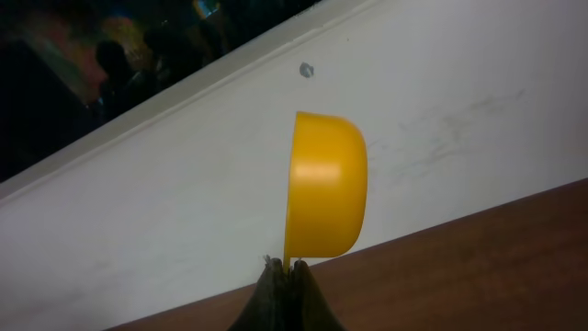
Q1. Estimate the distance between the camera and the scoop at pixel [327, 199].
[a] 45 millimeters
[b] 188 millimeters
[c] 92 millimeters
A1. c

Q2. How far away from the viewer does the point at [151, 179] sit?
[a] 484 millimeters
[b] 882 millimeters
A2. a

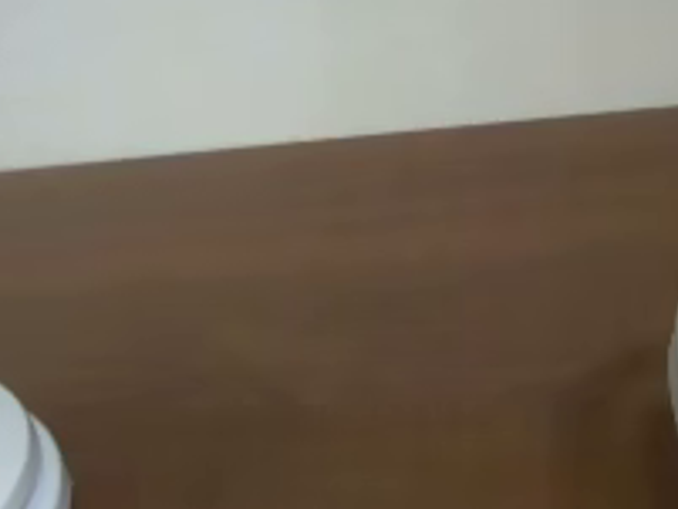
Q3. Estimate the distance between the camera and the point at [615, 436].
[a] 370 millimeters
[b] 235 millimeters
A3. a

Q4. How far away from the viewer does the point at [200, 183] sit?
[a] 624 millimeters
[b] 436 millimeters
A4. a

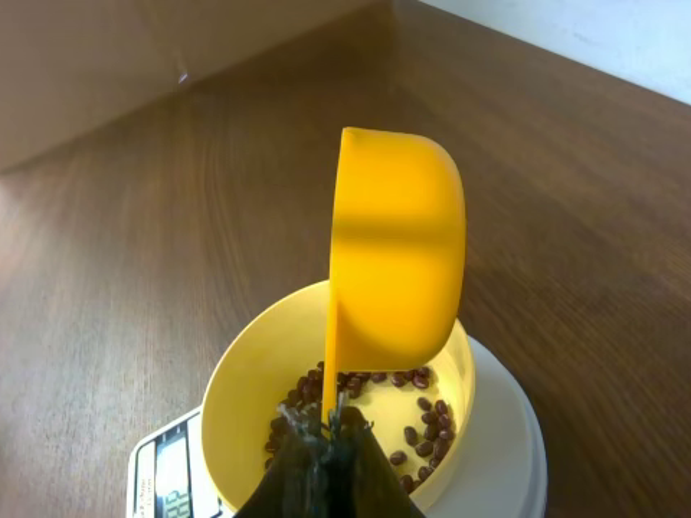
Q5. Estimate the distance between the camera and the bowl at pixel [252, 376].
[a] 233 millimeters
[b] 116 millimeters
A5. a

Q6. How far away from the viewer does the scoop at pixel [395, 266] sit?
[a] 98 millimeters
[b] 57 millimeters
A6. a

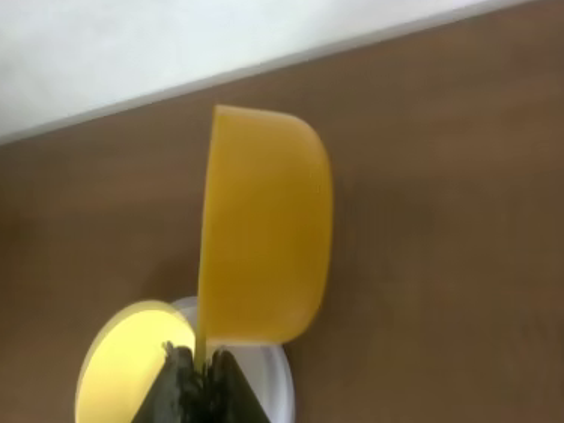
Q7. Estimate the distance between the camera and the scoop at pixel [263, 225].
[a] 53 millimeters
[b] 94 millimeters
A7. b

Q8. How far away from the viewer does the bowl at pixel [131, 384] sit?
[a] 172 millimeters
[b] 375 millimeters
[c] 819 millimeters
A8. b

